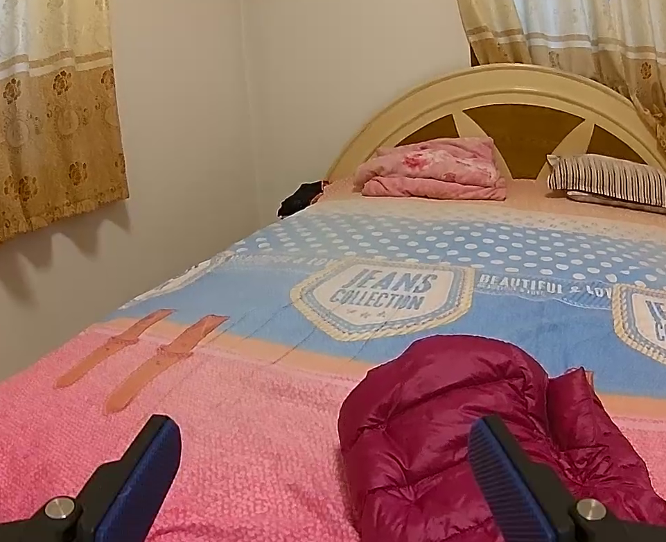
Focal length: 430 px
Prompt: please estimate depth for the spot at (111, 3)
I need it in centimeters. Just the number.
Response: 134

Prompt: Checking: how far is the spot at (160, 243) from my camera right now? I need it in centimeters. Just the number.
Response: 181

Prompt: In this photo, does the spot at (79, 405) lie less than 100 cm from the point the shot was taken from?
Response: Yes

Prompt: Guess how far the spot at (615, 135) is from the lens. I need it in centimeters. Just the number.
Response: 153

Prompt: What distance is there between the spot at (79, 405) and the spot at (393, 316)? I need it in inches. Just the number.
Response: 19

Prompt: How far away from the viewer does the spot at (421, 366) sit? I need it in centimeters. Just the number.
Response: 36

